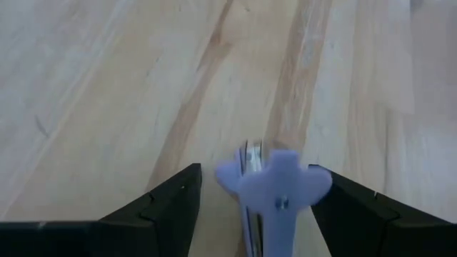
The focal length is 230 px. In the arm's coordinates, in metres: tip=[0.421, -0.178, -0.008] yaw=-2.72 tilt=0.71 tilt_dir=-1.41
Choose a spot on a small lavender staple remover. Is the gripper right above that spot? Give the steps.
Small lavender staple remover: at (275, 192)
Going straight down, the gripper lands at: (251, 171)
Error right in the image: about 0.004 m
Error up in the image: about -0.011 m
Image right, in the arm's axes = (cos(yaw), sin(yaw)) = (cos(-2.72), sin(-2.72)) = (-0.912, -0.409)
Image up, in the arm's axes = (-sin(yaw), cos(yaw)) = (0.409, -0.912)
Move = error right * image right + error up * image up = 0.004 * (-0.912, -0.409) + (-0.011) * (0.409, -0.912) = (-0.008, 0.008) m
Goal = tip + move = (0.421, -0.178) + (-0.008, 0.008) = (0.413, -0.170) m
Length of the move = sqrt((-0.008)^2 + 0.008^2) = 0.011 m
Lined up (within 0.02 m)? 0.011 < 0.02, so yes
